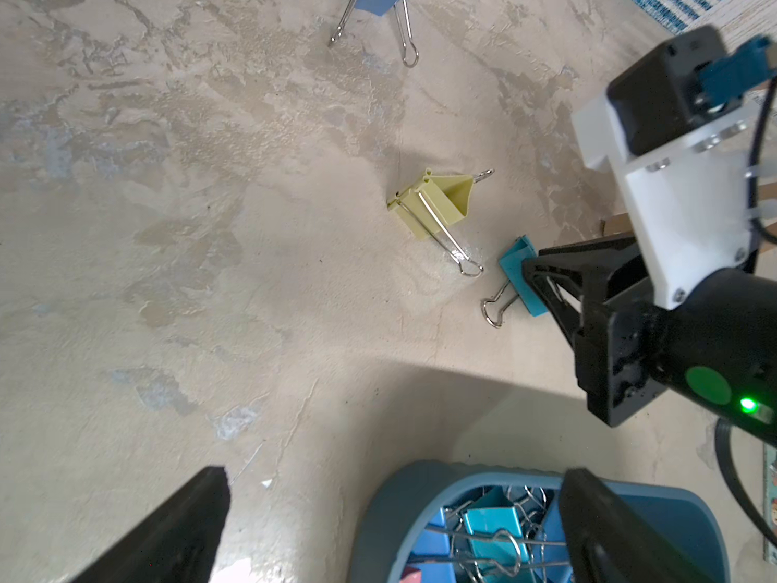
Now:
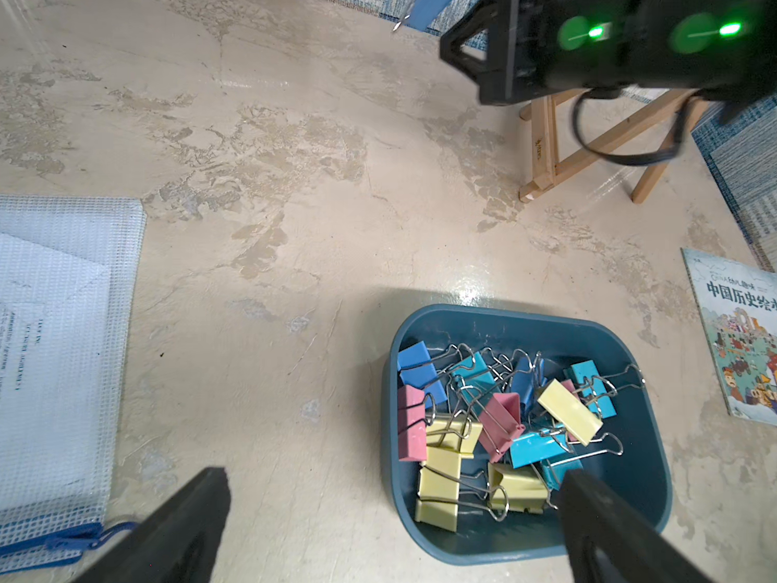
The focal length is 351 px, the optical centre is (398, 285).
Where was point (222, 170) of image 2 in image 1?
[137, 95]
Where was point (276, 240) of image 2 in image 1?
[220, 255]
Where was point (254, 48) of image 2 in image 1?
out of view
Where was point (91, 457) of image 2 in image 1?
out of view
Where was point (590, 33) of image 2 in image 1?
moved
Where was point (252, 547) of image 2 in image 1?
out of view
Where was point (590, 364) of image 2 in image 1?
hidden
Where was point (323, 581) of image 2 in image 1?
out of view
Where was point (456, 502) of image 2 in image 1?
out of view
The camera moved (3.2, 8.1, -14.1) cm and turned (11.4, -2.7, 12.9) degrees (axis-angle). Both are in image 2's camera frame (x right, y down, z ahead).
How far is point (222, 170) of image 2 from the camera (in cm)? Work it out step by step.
Match in image 1: (137, 95)
Lens distortion: small, but non-square pixels can throw off triangulation
Depth by eye ≈ 33.5 cm
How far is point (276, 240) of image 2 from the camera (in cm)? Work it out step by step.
Match in image 1: (220, 255)
Lens distortion: small
With the camera's turn undone = (220, 255) rotated by (-11.4, 2.7, -12.9) degrees = (244, 363)
Shift in y = 363 - 240 = 123 px
Pixels from centre = 363 - 285 = 78 px
Depth = (focal length × move down - pixels from centre × move ahead) / shift = (351 × 8.1 - 78 × (-14.1)) / 123 = (2843.1 - (-1099.8)) / 123 = 3942.9 / 123 = 32.1 cm
